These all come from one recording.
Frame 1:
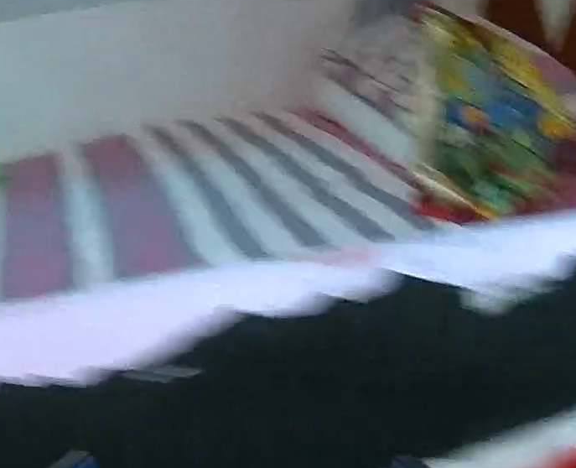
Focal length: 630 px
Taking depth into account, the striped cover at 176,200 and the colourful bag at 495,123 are 0.7 m apart.
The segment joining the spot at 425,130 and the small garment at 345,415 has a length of 1.1 m.
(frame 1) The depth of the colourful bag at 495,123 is 1.3 m.
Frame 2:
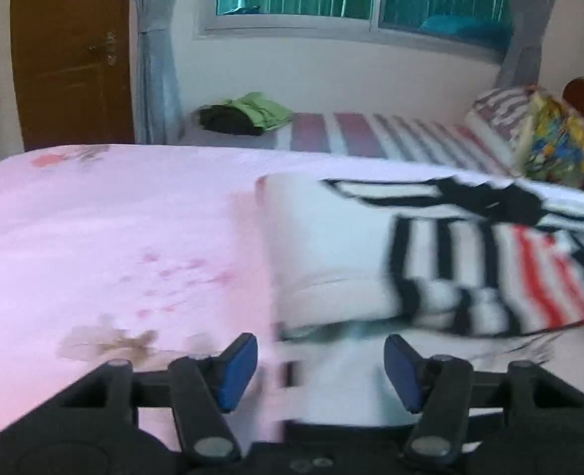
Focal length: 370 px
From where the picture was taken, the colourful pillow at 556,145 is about 1.1 m away.
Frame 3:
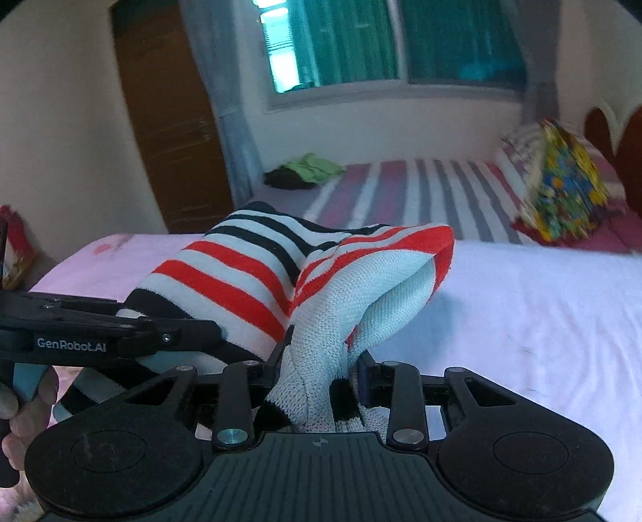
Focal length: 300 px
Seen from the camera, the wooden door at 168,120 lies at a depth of 1.7 m.
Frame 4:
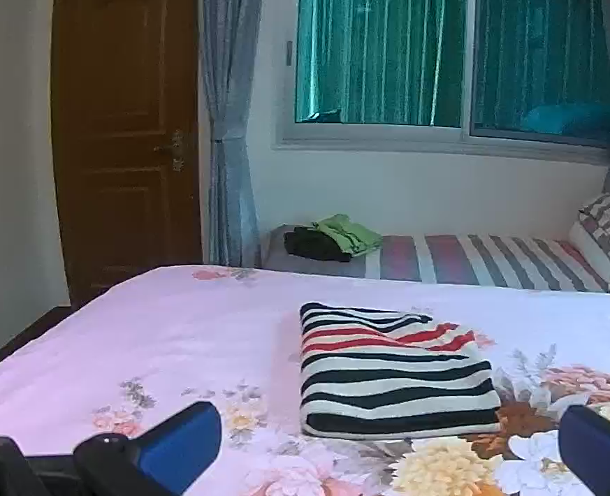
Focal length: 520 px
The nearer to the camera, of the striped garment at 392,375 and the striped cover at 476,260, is the striped garment.
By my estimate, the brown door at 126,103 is 2.2 m from the camera.
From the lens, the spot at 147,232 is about 2.3 m away.
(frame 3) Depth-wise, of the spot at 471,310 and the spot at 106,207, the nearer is the spot at 471,310.
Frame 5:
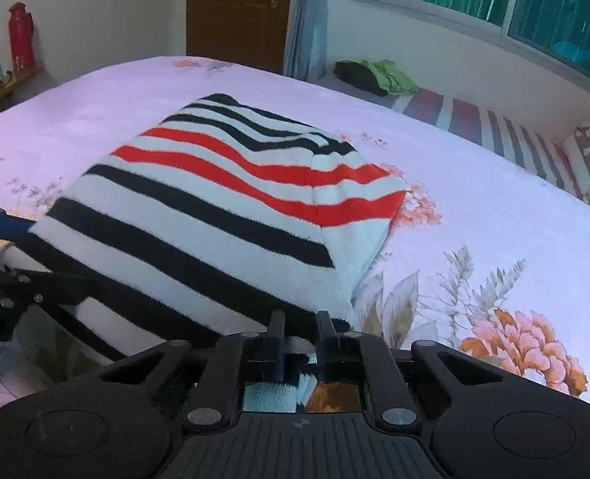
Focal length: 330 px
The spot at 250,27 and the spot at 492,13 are 1.4 m apart.
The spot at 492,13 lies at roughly 1.2 m from the camera.
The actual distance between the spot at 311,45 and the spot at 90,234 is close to 1.7 m.
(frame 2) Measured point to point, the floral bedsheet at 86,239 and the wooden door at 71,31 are 1.8 m apart.
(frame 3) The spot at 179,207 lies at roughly 2.1 m from the camera.
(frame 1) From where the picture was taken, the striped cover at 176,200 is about 1.2 m away.
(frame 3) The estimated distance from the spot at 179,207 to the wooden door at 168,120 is 0.7 m.
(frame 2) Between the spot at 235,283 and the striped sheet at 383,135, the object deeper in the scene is the striped sheet at 383,135.
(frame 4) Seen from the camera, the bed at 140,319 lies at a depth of 0.8 m.
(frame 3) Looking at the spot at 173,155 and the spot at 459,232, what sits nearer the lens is the spot at 459,232.
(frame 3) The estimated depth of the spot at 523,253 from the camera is 0.3 m.
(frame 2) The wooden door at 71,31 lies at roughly 1.4 m from the camera.
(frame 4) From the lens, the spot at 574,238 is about 2.0 m away.
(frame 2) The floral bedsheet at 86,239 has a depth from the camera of 0.3 m.
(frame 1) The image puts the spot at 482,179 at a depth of 1.2 m.
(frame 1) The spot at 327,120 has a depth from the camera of 1.7 m.
